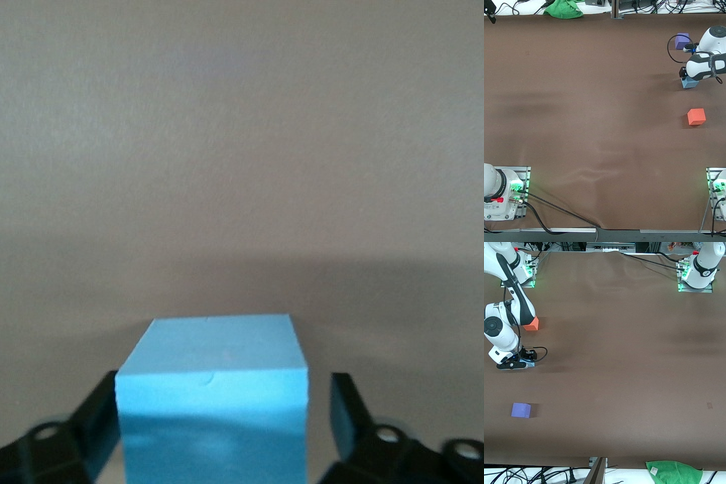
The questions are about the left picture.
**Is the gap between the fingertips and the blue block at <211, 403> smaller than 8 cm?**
Yes.

